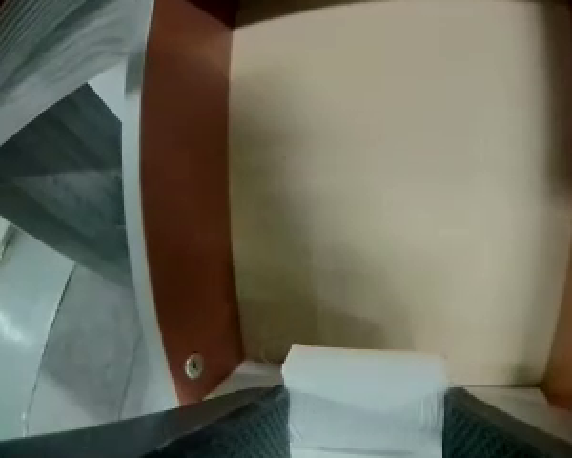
Which one is closer to the lens, point (349, 386) or point (317, 65), in this image? Answer in JSON.
Answer: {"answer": "point (349, 386)"}
Estimate how far from the lens point (311, 376) is. (Unit: metres) Answer in JSON.
Answer: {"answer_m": 0.098}
Find the open desk drawer. Give the pixel, then the depth in metres. Answer in JSON.
Answer: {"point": [395, 115], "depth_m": 0.127}
